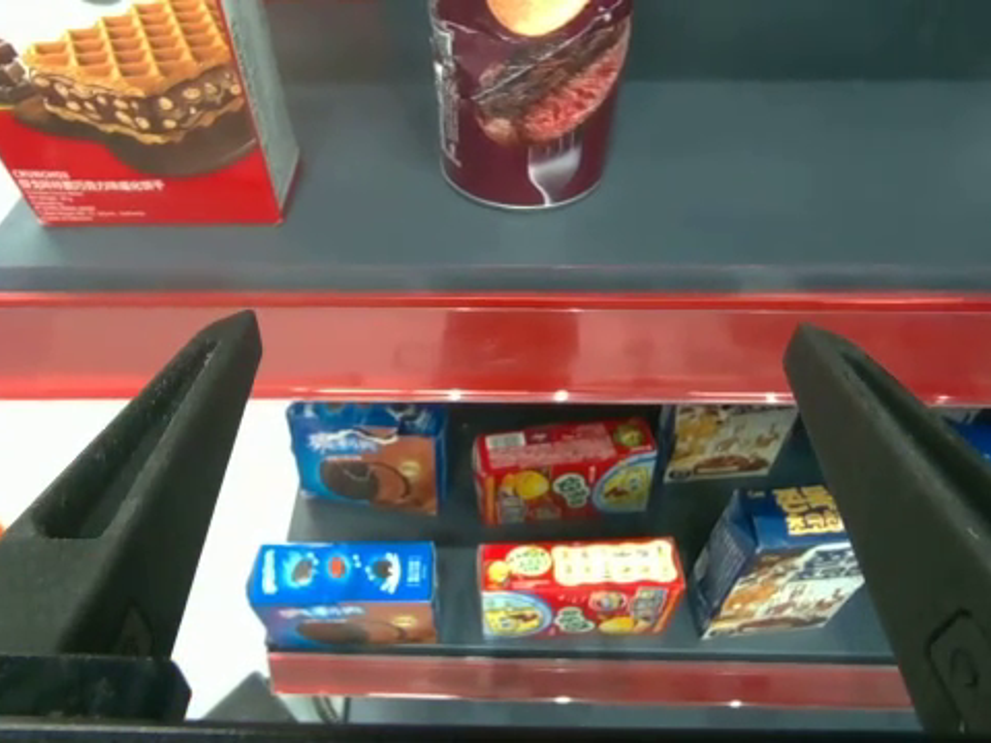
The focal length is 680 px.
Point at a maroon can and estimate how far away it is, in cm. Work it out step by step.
Position in the image: (529, 93)
Opposite edges: (438, 104), (614, 104)
Apparent span = 614 − 438 = 176 px
Actual span ≈ 6.1 cm
Distance = focal length × actual span / apparent span = 680 × 6.1 / 176 = 23.6 cm
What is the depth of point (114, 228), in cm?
25.4
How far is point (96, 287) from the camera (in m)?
0.243
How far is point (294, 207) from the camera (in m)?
0.260
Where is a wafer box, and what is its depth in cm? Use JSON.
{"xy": [129, 104], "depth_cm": 22.0}
